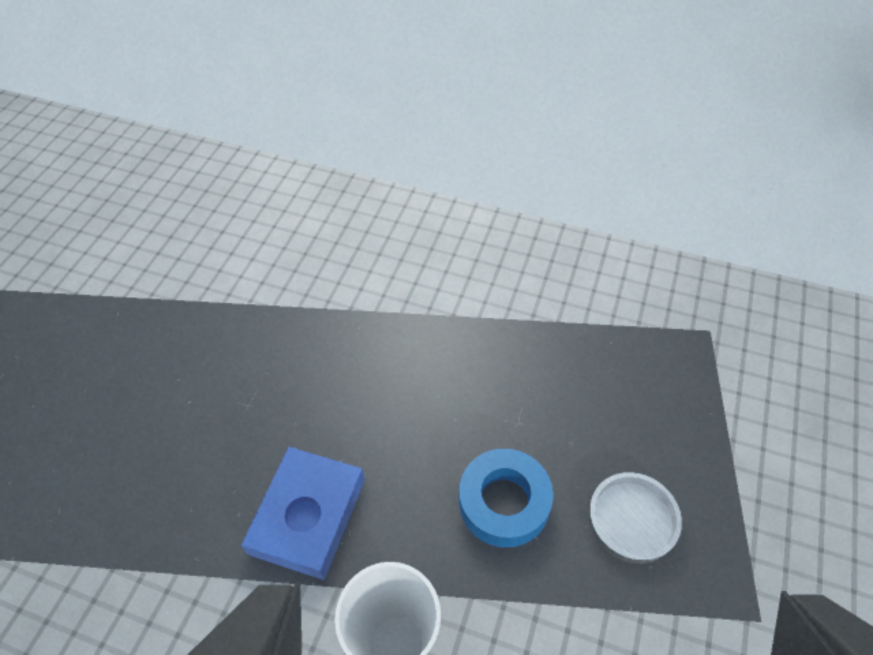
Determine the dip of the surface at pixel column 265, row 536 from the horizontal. Approximately 0 deg.
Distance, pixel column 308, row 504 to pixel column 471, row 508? Approximately 4.1 inches.
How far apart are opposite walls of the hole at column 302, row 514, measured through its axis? Approximately 0.9 inches.
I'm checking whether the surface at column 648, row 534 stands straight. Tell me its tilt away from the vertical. Approximately 90 deg.
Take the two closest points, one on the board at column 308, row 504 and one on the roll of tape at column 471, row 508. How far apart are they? Approximately 2.6 inches.
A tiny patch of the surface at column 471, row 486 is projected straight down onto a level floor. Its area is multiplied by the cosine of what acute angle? Approximately 0 deg.
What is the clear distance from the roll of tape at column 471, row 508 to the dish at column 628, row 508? Approximately 1.0 inches.
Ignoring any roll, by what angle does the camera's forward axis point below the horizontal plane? Approximately 55 deg.
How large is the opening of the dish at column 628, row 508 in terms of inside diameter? Approximately 2.0 inches.
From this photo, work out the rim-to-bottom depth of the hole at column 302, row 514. Approximately 0.3 inches.
